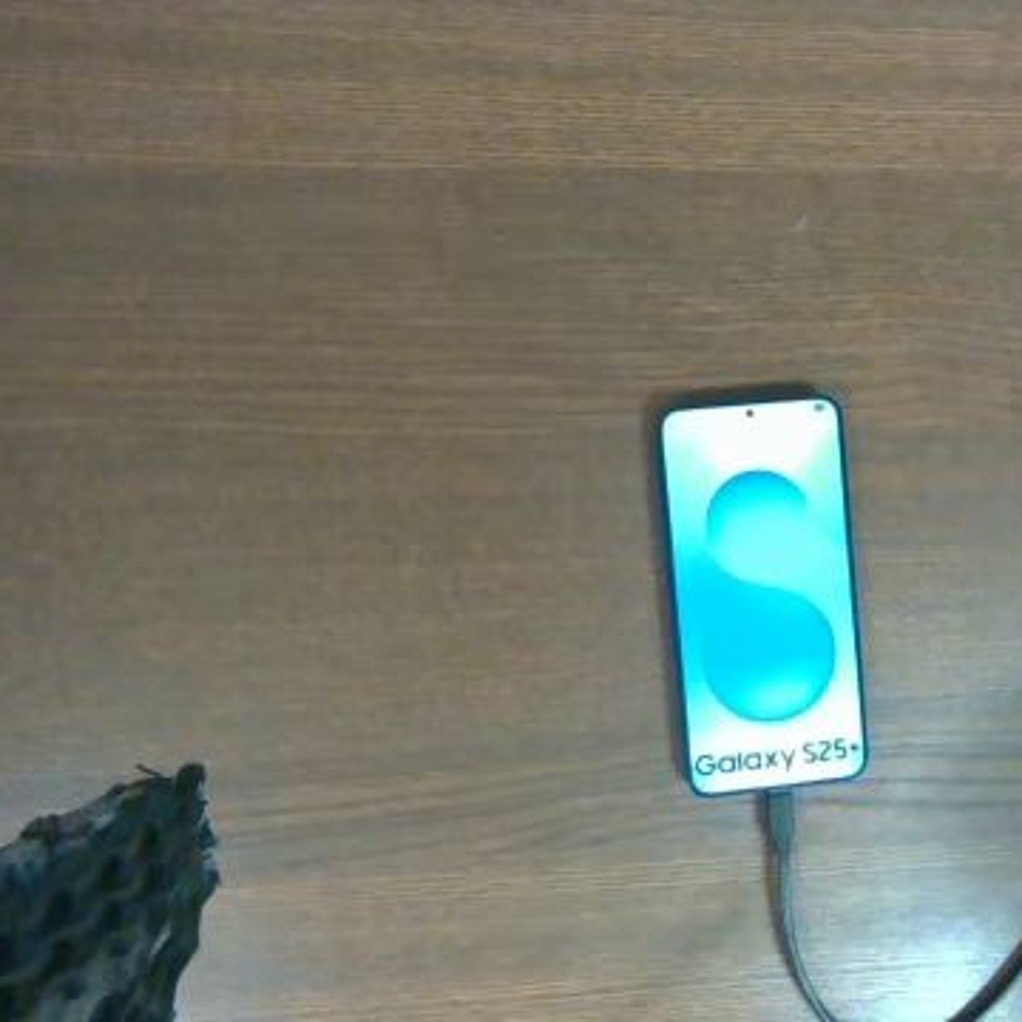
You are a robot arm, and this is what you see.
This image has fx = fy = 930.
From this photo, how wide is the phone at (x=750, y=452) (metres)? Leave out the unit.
0.075
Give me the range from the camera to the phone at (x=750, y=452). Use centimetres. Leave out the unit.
37.3
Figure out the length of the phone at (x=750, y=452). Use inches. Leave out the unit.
6.2
